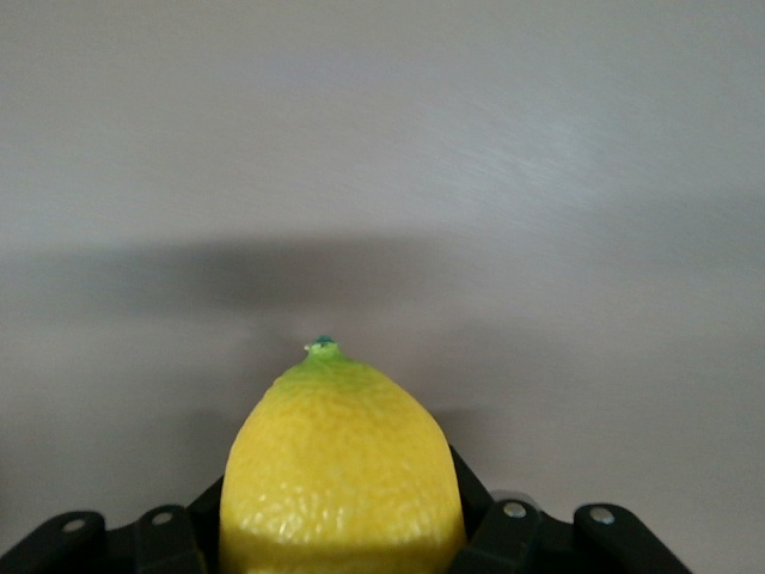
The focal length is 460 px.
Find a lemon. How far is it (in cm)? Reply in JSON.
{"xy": [341, 478], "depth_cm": 9.6}
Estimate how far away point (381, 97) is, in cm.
17.5
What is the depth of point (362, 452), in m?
0.10
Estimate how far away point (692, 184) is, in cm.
17.8
